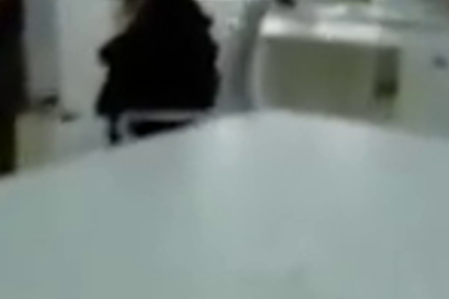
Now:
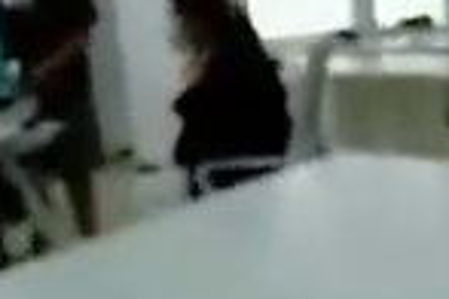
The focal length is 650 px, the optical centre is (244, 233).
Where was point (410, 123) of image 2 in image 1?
[340, 88]
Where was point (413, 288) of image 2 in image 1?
[341, 253]
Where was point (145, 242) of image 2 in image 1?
[63, 189]
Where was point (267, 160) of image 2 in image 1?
[191, 113]
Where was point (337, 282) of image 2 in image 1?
[260, 242]
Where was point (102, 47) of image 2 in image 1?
out of view
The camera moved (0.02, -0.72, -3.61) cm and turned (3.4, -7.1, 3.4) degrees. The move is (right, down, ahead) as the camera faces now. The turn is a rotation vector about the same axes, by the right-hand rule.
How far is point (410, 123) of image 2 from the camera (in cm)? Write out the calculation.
Match in image 1: (340, 88)
Lens distortion: too large to triangulate
Depth by eye ~ 364.0 cm
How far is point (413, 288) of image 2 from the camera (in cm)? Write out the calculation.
Match in image 1: (341, 253)
Lens distortion: too large to triangulate
Depth by eye ~ 64.7 cm
